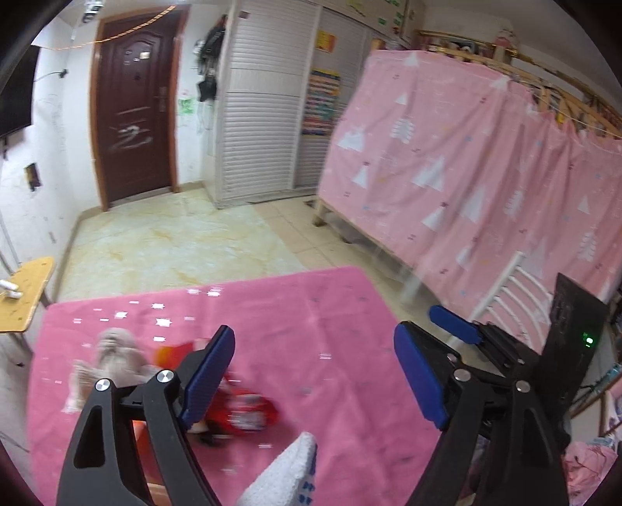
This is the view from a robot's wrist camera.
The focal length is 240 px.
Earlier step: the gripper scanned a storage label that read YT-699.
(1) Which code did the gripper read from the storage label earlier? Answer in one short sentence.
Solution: The storage label read YT-699.
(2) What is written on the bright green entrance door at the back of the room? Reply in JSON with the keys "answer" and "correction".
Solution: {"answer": null, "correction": "The door at the back is dark brown, not bright green."}
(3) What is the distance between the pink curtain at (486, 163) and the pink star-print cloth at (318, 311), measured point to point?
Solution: It comes to 1187 millimetres.
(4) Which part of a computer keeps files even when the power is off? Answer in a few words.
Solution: The storage drive (SSD or hard disk)
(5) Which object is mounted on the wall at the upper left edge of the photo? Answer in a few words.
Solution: A dark flat screen, likely a TV
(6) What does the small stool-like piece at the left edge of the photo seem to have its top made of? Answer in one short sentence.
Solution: Its top seems to be made of wood.
